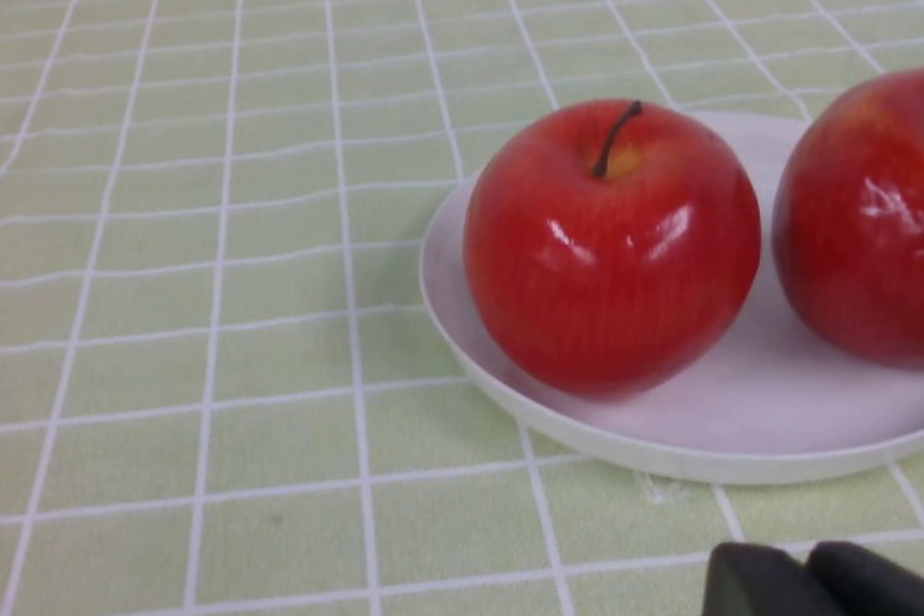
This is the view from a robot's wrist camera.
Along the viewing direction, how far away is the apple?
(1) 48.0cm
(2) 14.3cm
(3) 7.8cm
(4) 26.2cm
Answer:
4
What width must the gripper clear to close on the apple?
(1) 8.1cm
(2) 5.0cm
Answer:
1
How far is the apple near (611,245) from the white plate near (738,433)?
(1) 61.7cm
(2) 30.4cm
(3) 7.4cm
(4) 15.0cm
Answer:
3
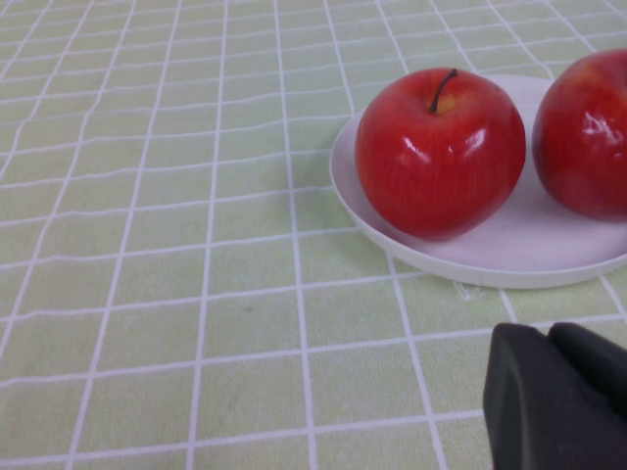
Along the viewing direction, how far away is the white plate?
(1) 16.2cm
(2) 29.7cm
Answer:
2
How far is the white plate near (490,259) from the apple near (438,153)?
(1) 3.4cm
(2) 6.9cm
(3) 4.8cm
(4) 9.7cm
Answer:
2
